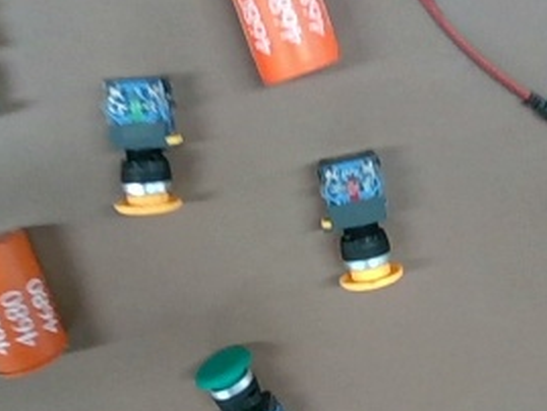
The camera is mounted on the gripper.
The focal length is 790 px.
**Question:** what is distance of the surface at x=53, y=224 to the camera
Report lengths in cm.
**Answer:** approximately 49.2 centimetres

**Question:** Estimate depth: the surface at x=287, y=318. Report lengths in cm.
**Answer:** approximately 49.9 centimetres

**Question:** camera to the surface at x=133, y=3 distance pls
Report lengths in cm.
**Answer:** approximately 45.8 centimetres

